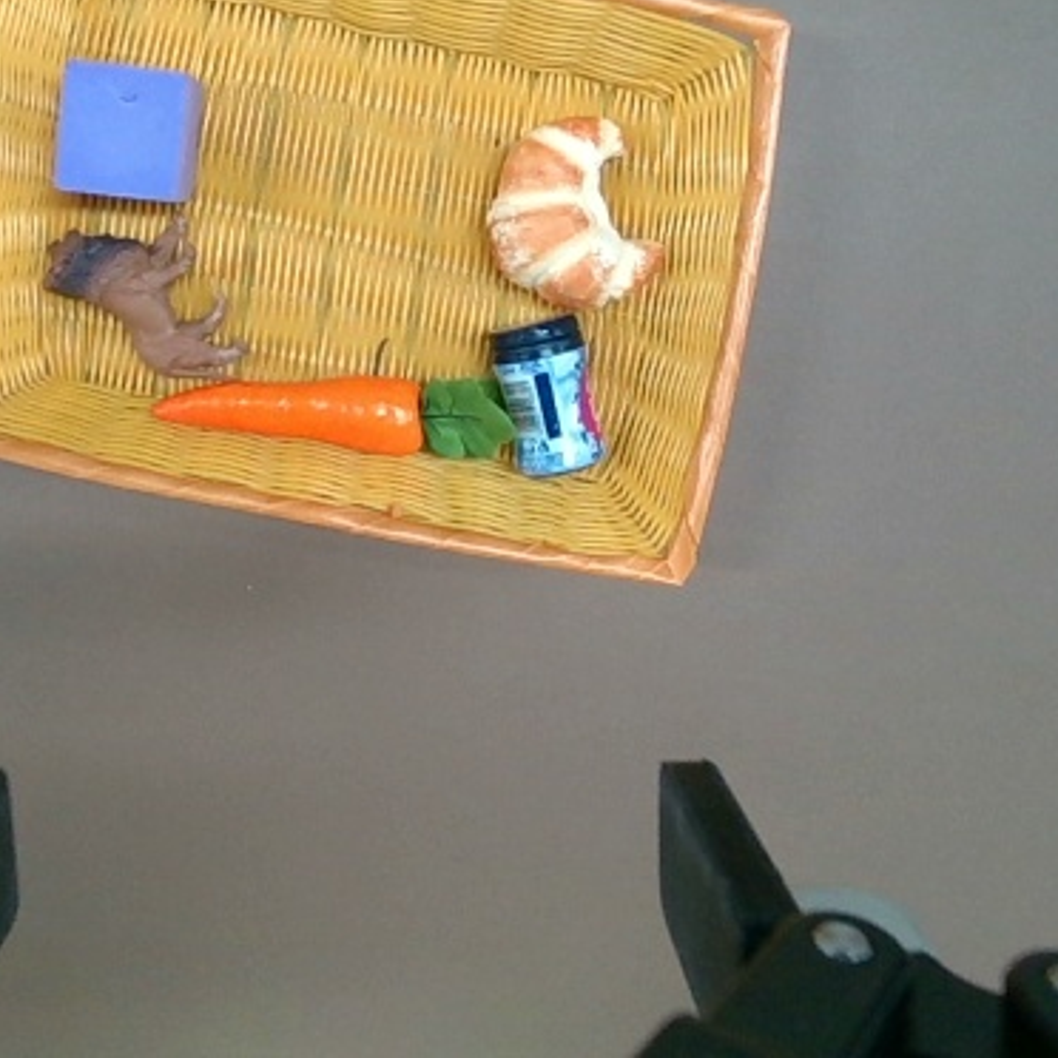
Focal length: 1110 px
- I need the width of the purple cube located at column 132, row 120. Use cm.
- 6.6 centimeters
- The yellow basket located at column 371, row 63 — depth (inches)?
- 22.7 inches
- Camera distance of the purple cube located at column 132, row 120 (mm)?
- 520 millimeters
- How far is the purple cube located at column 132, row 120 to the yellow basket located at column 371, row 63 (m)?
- 0.131 meters
